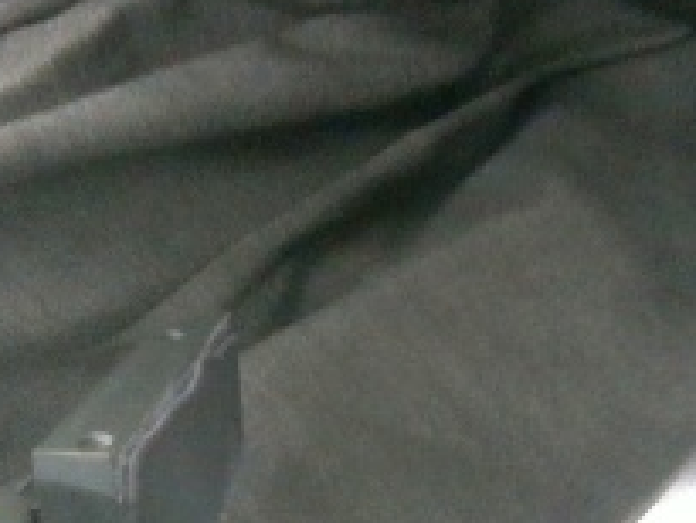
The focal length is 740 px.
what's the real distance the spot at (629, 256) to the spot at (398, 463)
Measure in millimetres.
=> 68 mm.
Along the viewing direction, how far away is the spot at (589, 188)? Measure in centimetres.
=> 15.9 cm.
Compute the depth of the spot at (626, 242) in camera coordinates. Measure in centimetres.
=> 15.6 cm.
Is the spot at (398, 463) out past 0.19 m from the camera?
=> No.
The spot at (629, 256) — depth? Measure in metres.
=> 0.156 m.
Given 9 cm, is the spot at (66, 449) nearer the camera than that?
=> Yes.
